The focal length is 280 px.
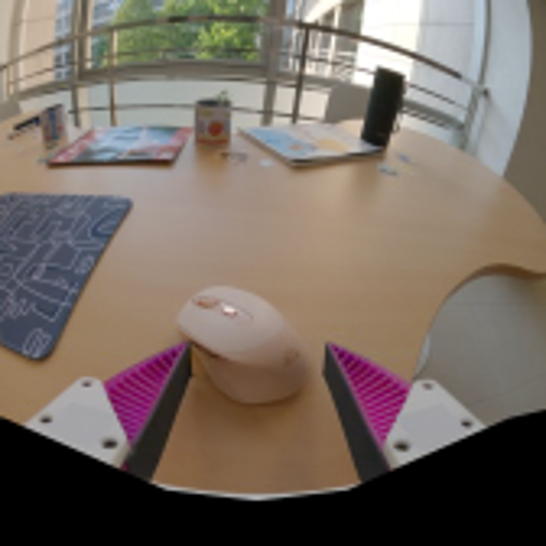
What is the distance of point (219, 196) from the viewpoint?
0.374 m

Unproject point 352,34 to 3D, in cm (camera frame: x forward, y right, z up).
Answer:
(121.8, 52.3, 143.2)

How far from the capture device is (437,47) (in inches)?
63.92

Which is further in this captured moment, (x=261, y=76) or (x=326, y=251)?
(x=261, y=76)

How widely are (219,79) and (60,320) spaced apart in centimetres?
185.4

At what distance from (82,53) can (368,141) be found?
2.214m

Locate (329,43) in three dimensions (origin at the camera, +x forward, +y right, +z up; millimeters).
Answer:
(1321, 387, 1412)

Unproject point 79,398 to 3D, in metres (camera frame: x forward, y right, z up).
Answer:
(0.081, -0.072, -0.051)

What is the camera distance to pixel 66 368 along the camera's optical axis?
17.5 cm

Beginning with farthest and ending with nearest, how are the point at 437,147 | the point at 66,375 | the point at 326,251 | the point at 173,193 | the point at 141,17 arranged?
the point at 141,17 → the point at 437,147 → the point at 173,193 → the point at 326,251 → the point at 66,375

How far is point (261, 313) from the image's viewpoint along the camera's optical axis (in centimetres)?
21.0

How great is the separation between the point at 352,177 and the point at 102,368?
0.476 m

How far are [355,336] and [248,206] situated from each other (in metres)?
0.217

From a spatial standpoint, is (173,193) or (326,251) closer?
(326,251)

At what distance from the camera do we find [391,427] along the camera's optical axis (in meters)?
0.081

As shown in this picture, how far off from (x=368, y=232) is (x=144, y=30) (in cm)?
202.6

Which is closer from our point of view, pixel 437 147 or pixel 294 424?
pixel 294 424

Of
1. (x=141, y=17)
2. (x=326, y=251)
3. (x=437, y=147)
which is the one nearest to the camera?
(x=326, y=251)

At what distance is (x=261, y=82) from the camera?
5.029 ft

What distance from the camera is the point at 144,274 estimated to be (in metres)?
0.261

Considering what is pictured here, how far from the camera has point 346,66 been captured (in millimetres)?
1410

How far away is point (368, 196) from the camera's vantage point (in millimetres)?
436
